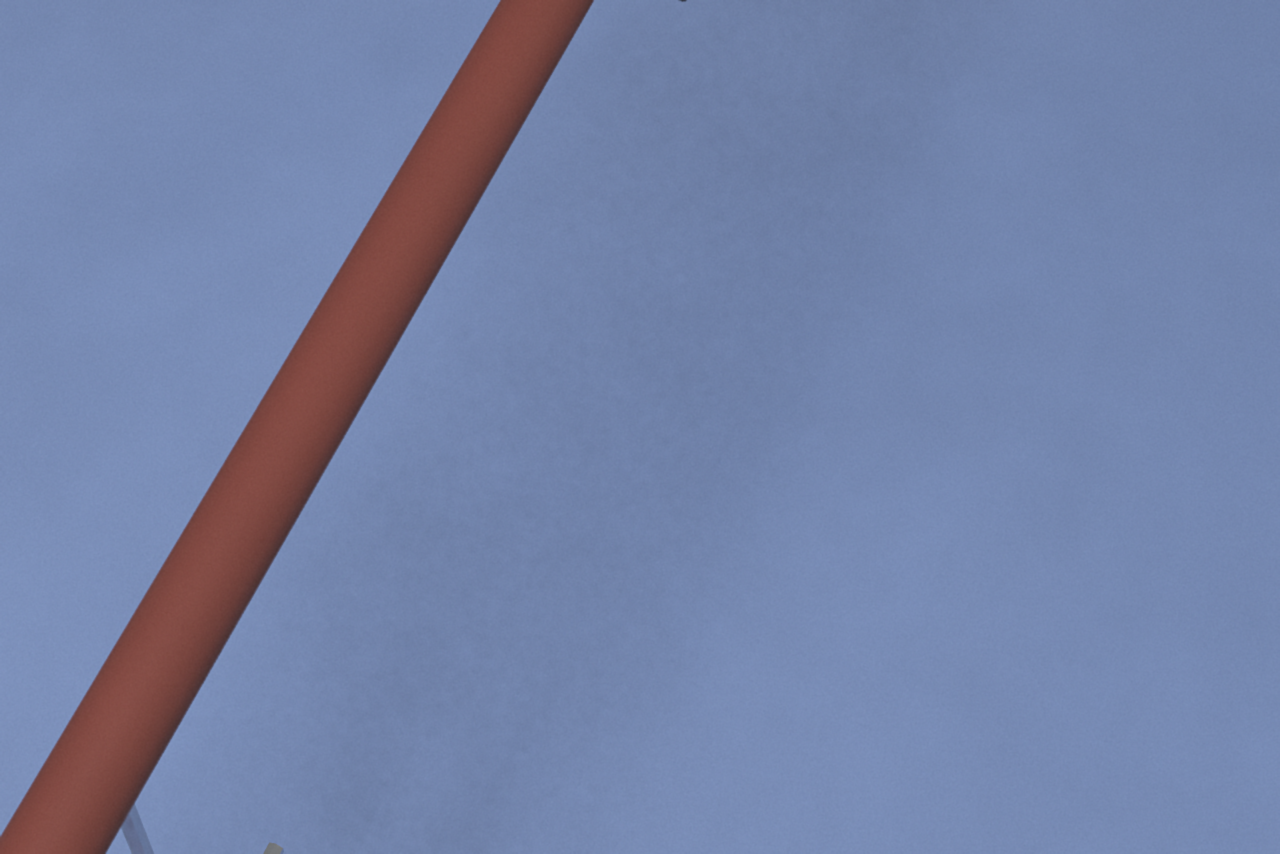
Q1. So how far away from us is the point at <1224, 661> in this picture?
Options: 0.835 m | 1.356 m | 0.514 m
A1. 0.514 m

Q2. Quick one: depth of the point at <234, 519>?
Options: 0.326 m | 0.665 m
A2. 0.326 m

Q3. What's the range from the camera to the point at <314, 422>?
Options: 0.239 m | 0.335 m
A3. 0.335 m

